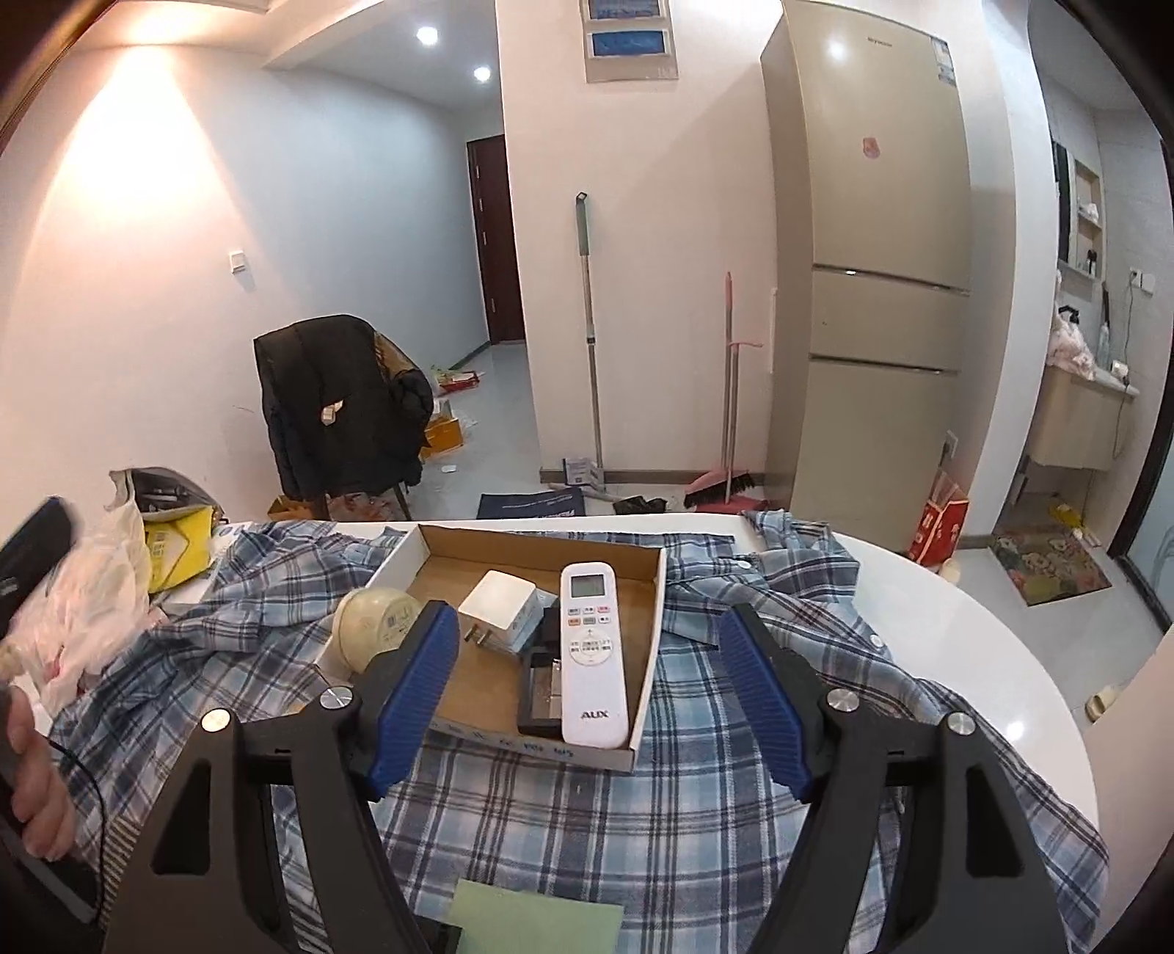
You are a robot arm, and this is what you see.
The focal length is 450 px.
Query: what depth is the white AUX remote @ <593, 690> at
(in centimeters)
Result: I'd estimate 26.5 centimeters.
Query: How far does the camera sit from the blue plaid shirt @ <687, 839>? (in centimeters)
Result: 20.1 centimeters.
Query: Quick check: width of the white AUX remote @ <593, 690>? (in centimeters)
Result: The white AUX remote @ <593, 690>: about 4.0 centimeters.
